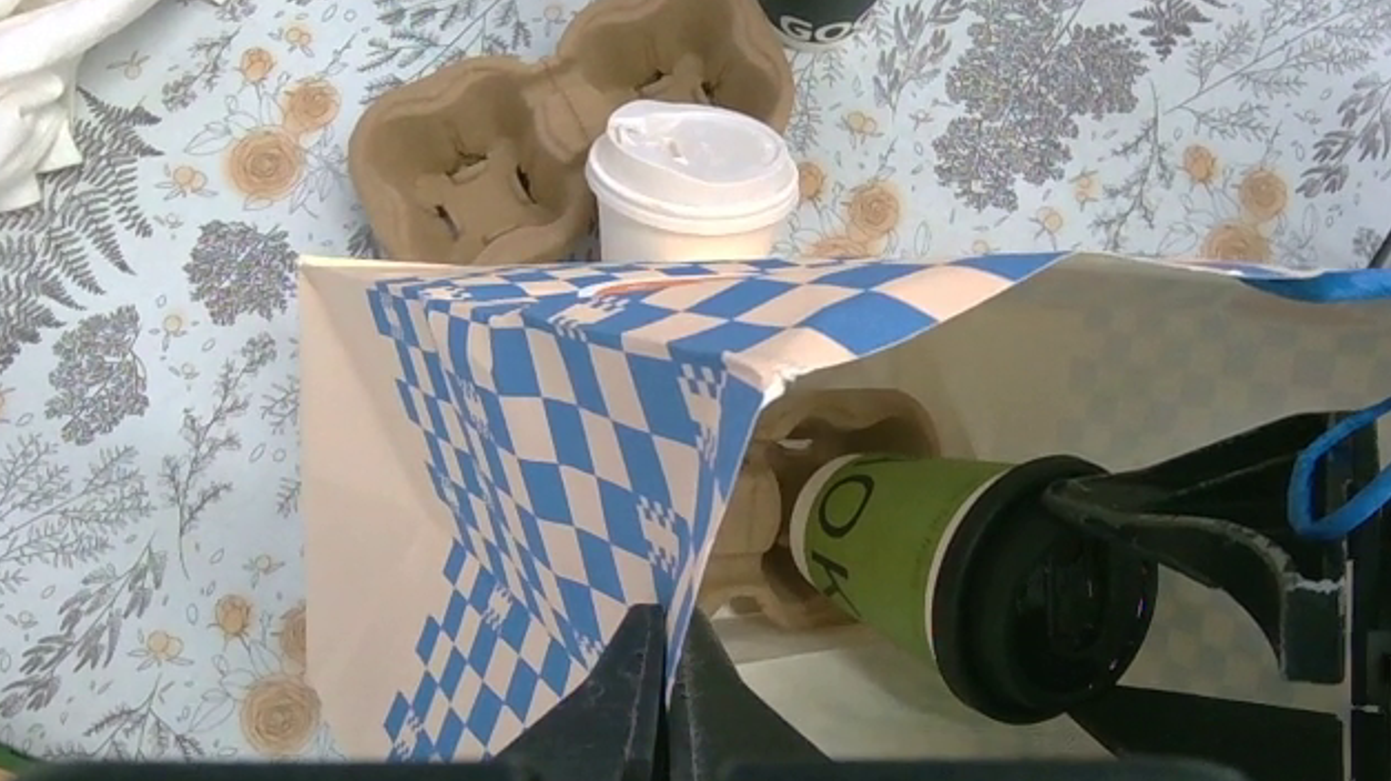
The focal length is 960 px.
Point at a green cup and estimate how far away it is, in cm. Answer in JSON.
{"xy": [1010, 597], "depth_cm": 29.2}
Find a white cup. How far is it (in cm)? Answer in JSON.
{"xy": [730, 169], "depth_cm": 39.4}
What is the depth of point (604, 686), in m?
0.105
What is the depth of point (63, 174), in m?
0.502
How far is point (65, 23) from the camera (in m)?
0.464
